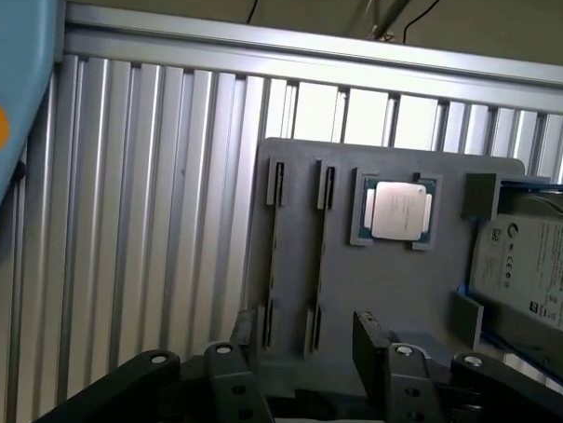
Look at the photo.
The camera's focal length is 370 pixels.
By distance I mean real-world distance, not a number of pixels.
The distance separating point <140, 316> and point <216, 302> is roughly 63 mm.
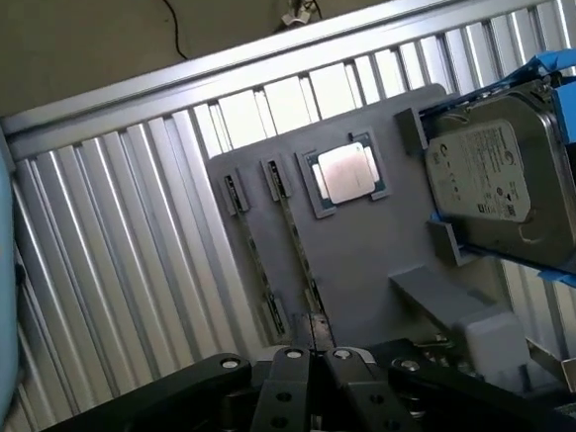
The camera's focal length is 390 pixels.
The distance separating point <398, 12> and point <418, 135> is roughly 115 mm.
